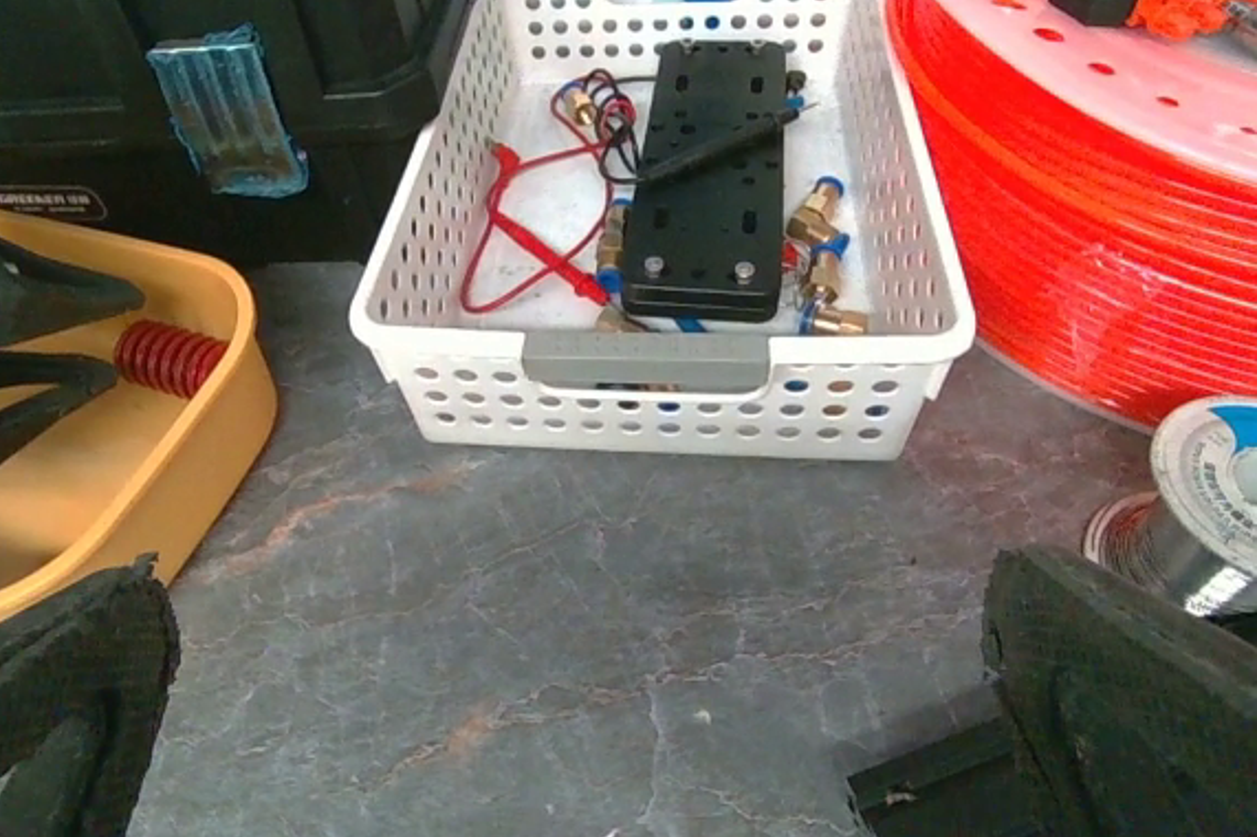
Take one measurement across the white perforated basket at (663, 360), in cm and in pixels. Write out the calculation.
Physical size ~ 20.1 cm
Edges: (407, 178), (939, 199)
Size in pixels = sqrt((939 - 407)**2 + (199 - 178)**2) = 532 px
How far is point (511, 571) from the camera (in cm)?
31.5
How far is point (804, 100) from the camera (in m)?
0.474
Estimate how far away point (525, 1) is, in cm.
48.8
